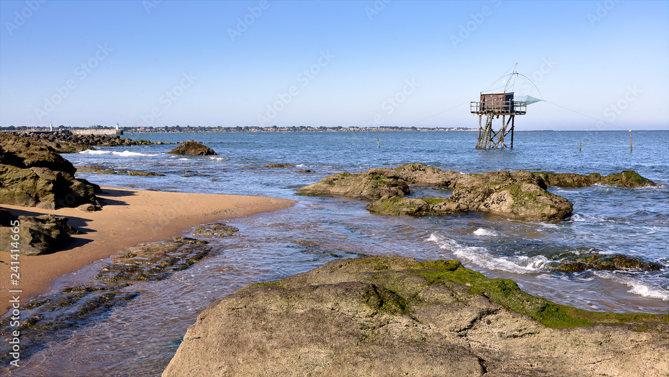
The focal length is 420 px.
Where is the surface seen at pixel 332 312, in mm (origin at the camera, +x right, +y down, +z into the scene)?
(-25, 1295, 4438)

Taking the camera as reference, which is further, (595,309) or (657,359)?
(595,309)

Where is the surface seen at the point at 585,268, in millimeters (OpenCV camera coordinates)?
(5437, 1742, 9203)

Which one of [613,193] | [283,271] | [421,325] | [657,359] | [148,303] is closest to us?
[657,359]

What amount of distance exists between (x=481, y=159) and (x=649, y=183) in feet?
69.6

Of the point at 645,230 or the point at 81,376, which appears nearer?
the point at 81,376

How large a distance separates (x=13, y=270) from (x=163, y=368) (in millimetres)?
4709

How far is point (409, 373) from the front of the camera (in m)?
3.68

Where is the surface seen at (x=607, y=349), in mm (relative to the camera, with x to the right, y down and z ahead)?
(2323, 1374, 3613)

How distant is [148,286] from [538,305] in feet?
20.8

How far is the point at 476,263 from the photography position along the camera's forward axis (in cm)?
950

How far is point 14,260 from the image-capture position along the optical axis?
26.4ft

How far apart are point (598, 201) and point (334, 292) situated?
61.9 feet

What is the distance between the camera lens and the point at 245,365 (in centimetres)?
405

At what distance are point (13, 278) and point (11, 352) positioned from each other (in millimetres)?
2727

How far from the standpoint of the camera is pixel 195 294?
7.26 metres

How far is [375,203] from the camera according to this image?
16359 millimetres

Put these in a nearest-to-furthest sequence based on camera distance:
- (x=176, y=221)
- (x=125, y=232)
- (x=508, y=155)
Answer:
(x=125, y=232) → (x=176, y=221) → (x=508, y=155)

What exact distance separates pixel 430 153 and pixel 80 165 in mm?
46523

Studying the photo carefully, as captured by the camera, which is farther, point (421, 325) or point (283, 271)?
point (283, 271)

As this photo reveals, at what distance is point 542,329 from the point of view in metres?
4.01

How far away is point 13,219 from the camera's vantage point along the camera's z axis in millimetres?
8867

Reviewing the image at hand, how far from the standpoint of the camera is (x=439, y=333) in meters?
4.13
